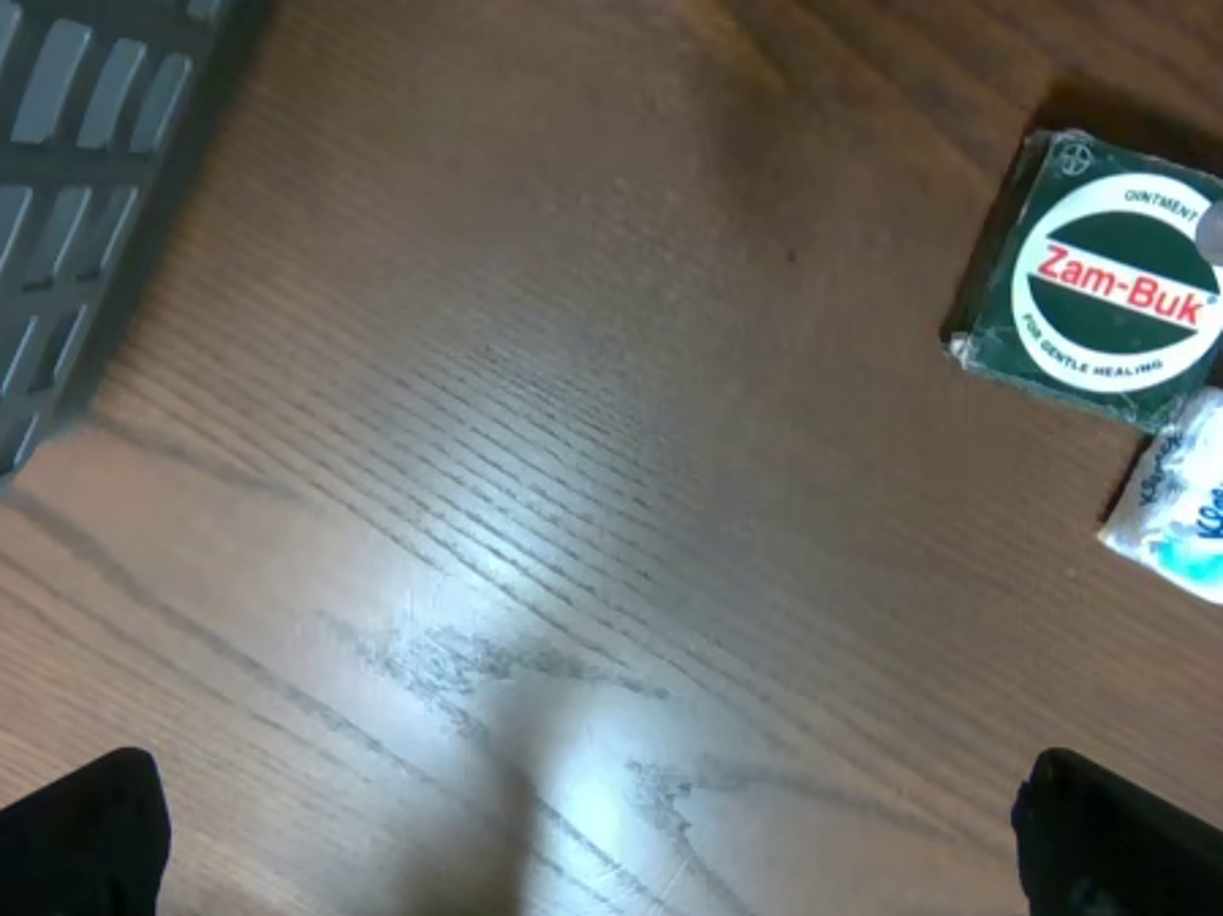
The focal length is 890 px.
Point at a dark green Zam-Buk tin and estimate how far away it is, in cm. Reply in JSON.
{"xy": [1129, 243], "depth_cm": 22.6}
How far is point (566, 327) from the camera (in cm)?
27.5
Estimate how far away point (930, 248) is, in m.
0.255
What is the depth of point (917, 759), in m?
0.297
